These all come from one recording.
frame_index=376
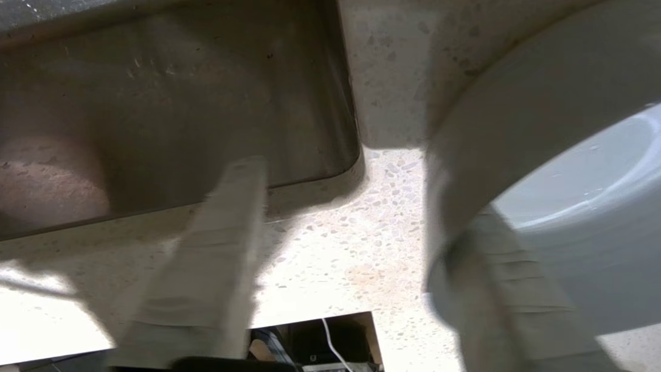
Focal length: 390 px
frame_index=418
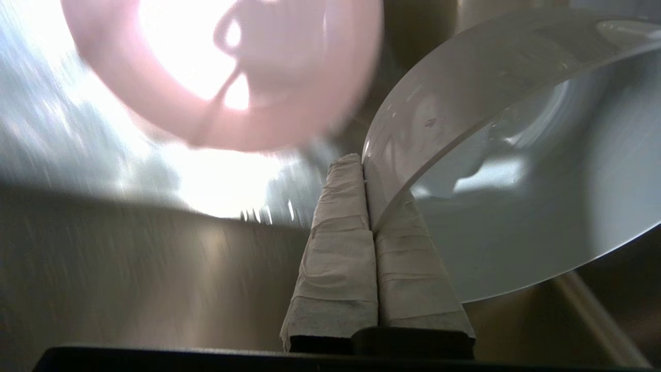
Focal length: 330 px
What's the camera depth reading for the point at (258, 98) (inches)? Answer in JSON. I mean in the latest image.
{"answer_in": 7.3}
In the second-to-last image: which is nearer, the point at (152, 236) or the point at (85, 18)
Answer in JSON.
{"answer": "point at (152, 236)"}
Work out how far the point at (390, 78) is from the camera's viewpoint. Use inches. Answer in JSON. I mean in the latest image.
{"answer_in": 7.6}
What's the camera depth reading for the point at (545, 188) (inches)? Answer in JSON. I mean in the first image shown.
{"answer_in": 6.5}
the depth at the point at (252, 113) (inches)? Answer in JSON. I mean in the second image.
{"answer_in": 7.4}
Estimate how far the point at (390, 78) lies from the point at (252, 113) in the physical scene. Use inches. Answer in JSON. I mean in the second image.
{"answer_in": 3.2}
